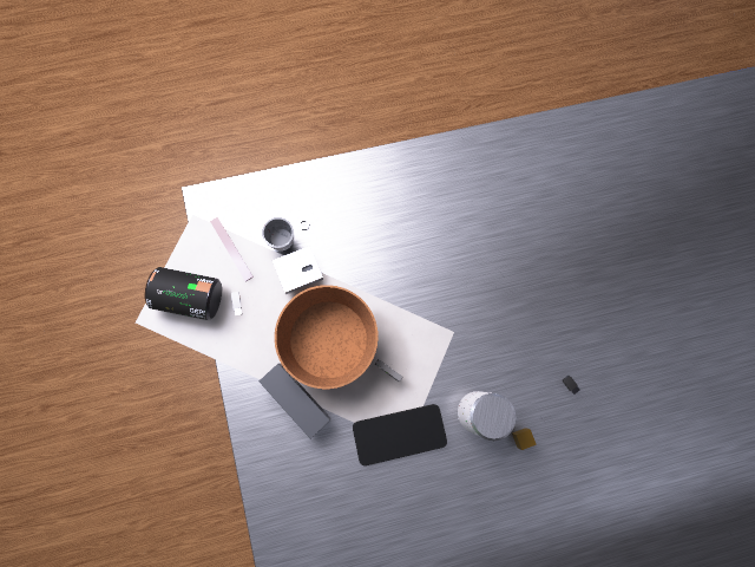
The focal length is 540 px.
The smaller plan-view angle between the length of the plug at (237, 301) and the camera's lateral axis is 78°.
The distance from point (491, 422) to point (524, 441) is 12.0 centimetres.
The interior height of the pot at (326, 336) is 8.6 centimetres.
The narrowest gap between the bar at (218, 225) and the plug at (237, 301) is 2.2 centimetres.
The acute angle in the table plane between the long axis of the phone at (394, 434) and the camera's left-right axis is 12°.
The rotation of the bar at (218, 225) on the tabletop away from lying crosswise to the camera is 58°.
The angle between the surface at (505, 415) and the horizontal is 0°.
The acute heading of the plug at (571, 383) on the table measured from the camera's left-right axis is 53°.
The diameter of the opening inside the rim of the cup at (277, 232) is 4.9 centimetres.
